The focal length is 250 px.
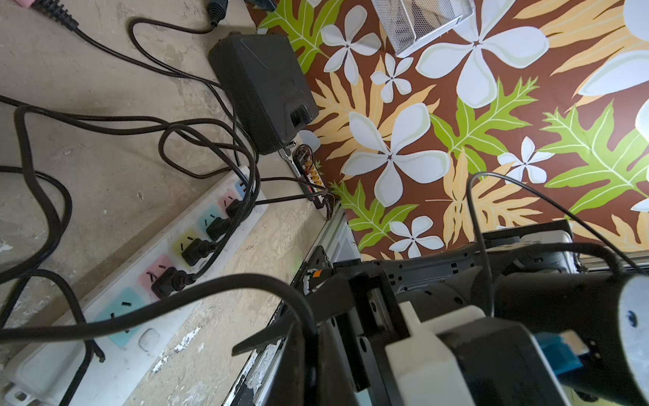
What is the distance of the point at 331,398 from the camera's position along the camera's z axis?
0.063m

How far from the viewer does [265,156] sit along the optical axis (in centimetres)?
49.9

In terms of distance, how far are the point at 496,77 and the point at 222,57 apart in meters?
0.533

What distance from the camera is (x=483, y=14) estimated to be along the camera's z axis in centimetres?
49.0

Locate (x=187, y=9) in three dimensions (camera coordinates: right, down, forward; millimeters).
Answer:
(-228, -300, 397)

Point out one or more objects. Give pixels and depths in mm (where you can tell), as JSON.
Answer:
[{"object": "black cord", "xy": [187, 292]}, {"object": "white power strip", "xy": [173, 262], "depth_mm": 263}]

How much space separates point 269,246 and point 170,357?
0.212 meters

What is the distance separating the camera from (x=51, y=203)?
206mm

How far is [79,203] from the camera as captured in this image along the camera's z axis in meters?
0.226

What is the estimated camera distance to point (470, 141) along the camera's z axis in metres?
0.587

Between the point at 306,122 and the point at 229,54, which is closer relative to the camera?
the point at 229,54

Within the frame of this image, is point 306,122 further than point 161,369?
Yes

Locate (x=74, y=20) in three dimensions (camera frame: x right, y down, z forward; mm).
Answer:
(-253, -173, 237)

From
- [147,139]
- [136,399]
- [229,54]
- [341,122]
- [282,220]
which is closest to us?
[136,399]

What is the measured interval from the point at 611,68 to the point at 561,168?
180 mm

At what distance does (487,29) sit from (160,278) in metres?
0.667

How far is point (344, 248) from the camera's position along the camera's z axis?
72.2 cm

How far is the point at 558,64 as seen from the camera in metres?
0.488
